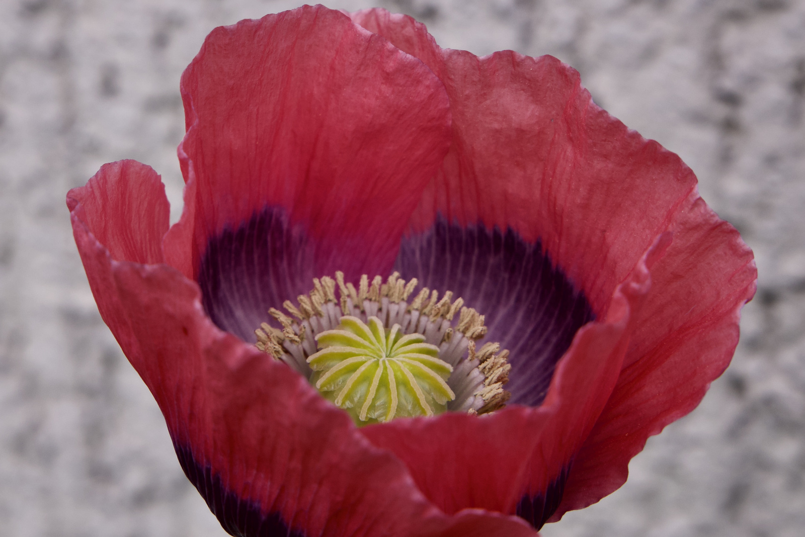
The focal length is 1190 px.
Looking at the point at (798, 450) and the magenta petal @ (312, 134), the camera sits closer to the magenta petal @ (312, 134).
The camera is separated from the yellow-green ovary by 16.5 cm.
In this image, the depth of the crinkled pink petal @ (589, 231) is roughly 15.4 cm.
The point at (283, 230) has a depth from the camera of 17.3 cm.
Measured from the camera, the point at (736, 160) is 21.6 cm away.
The direct distance between the crinkled pink petal @ (589, 231) and the yellow-green ovary @ (380, 372) works out to 3.5 cm.
Seen from the camera, the point at (803, 32) lies at a depth of 21.1 cm.
